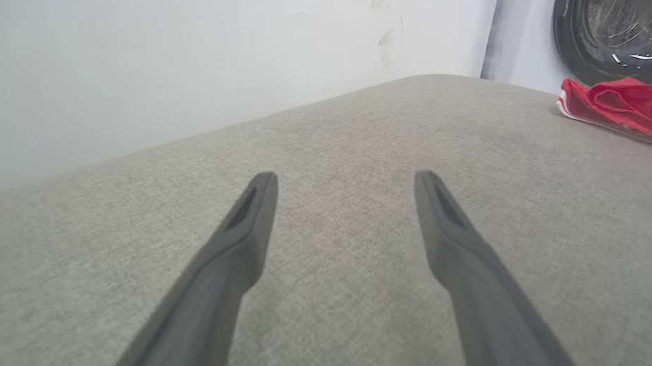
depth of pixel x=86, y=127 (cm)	40.3
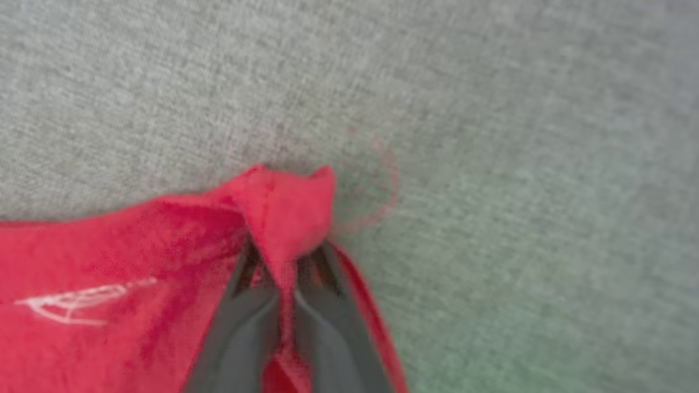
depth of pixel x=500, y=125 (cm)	9.1
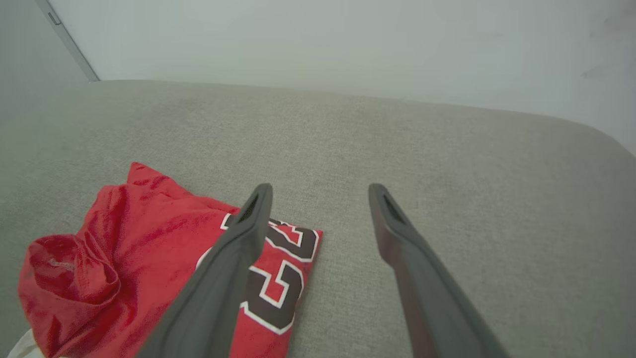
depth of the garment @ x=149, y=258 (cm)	18.3
